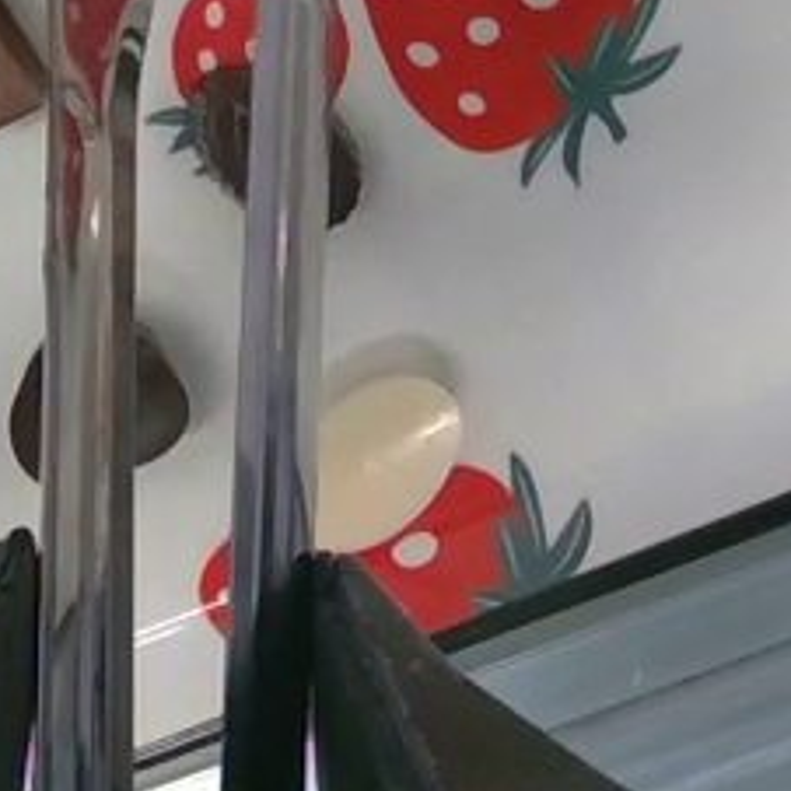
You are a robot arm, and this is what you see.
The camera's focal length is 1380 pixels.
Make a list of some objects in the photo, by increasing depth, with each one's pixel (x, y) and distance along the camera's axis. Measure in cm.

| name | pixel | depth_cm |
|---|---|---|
| brown chocolate candy | [222, 113] | 24.8 |
| brown chocolate candy | [162, 404] | 25.7 |
| white chocolate candy | [390, 446] | 26.5 |

